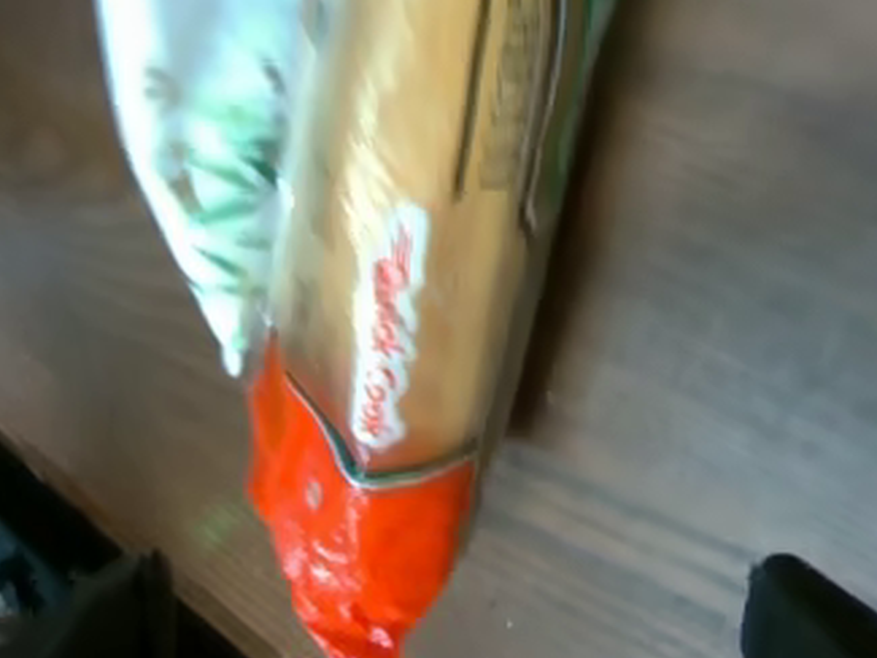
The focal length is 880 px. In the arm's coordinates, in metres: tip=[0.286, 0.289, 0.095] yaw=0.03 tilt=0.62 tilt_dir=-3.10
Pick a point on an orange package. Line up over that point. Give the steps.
Orange package: at (414, 211)
Where the gripper would land: (761, 286)
Error right in the image ≈ -0.041 m
Error up in the image ≈ 0.023 m
Image right, in the arm's axes = (cos(yaw), sin(yaw)) = (cos(0.03), sin(0.03)) = (1.000, 0.030)
Image up, in the arm's axes = (-sin(yaw), cos(yaw)) = (-0.030, 1.000)
Move = error right × image right + error up × image up = -0.041 × (1.000, 0.030) + 0.023 × (-0.030, 1.000) = (-0.042, 0.022) m
Target = tip + move = (0.286, 0.289) + (-0.042, 0.022) = (0.244, 0.311) m
Length of the move = √((-0.042)² + 0.022²) = 0.047 m
Already lined up (within 0.02 m)? 0.047 ≥ 0.02, so no
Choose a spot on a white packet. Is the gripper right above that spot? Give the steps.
White packet: at (182, 47)
Where the gripper would land: (761, 286)
Error right in the image ≈ -0.110 m
Error up in the image ≈ 0.041 m
Image right, in the arm's axes = (cos(yaw), sin(yaw)) = (cos(0.03), sin(0.03)) = (1.000, 0.030)
Image up, in the arm's axes = (-sin(yaw), cos(yaw)) = (-0.030, 1.000)
Move = error right × image right + error up × image up = -0.110 × (1.000, 0.030) + 0.041 × (-0.030, 1.000) = (-0.111, 0.038) m
Target = tip + move = (0.286, 0.289) + (-0.111, 0.038) = (0.175, 0.327) m
Length of the move = √((-0.111)² + 0.038²) = 0.117 m
Lined up (within 0.02 m)? 0.117 ≥ 0.02, so no
